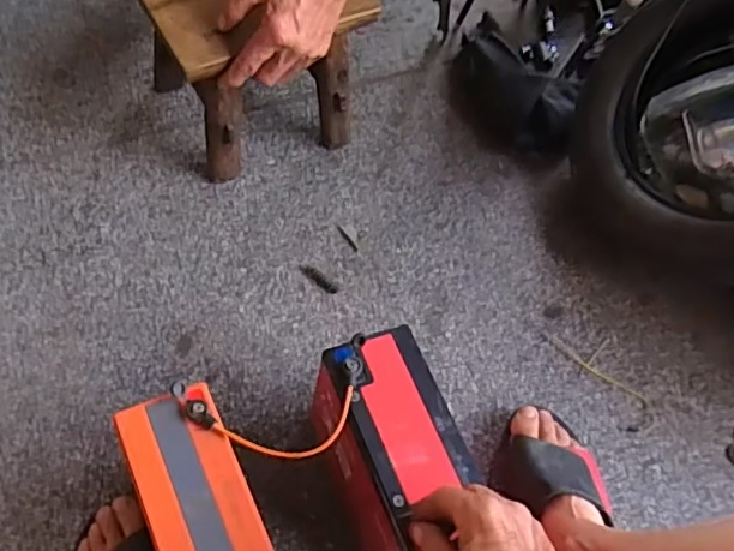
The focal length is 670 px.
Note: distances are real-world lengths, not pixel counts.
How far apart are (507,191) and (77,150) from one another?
0.557 m

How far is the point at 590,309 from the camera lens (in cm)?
81.4

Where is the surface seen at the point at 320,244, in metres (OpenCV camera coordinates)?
(-0.058, -0.037, 0.805)

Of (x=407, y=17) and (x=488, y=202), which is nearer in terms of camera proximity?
(x=488, y=202)

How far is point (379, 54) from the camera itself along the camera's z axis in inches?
39.48

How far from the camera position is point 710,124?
3.188ft

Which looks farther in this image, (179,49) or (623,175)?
(623,175)

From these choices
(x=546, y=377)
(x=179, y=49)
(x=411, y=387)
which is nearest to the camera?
(x=411, y=387)

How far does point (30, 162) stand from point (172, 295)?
0.892 ft

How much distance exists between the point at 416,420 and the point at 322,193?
40.1 cm

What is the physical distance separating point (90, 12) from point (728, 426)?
100.7 centimetres

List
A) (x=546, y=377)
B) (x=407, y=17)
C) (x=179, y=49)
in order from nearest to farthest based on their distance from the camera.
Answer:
1. (x=179, y=49)
2. (x=546, y=377)
3. (x=407, y=17)

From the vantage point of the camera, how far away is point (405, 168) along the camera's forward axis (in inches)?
35.11

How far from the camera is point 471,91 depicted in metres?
0.960

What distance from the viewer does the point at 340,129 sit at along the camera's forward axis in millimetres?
858

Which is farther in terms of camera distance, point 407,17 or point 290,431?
point 407,17

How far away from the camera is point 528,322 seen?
792 millimetres

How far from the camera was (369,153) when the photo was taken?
897mm

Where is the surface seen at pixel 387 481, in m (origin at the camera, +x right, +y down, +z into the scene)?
(0.014, 0.153, 0.495)

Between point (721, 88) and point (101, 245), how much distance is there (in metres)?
0.824

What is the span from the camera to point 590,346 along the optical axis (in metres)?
0.788

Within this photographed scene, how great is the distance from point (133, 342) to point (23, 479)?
0.173 m

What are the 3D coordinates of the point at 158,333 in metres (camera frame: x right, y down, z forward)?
(-0.229, 0.063, 0.712)
